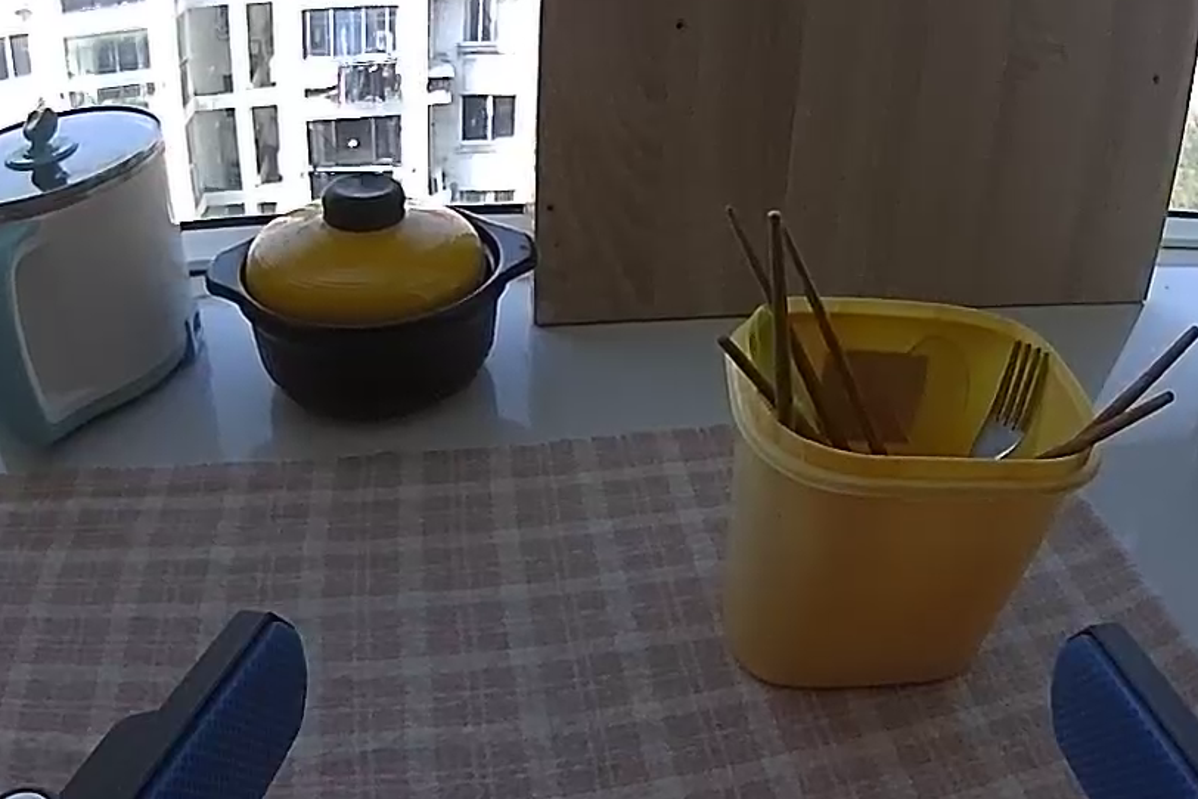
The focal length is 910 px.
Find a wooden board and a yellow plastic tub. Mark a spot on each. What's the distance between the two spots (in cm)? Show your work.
Wooden board: at (900, 3), depth ≈ 58.0 cm
Yellow plastic tub: at (868, 570), depth ≈ 33.2 cm
Gap in the image plane ≈ 33.8 cm
Depth gap = 58.0 - 33.2 = 24.8 cm
Total distance = √(gap in the image plane² + depth gap²) = √(33.8² + 24.8²) = 41.9 cm
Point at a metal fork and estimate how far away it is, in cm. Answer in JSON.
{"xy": [1023, 371], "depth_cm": 38.6}
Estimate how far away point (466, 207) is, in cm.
69.9
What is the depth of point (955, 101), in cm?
62.3
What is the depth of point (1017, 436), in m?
0.39
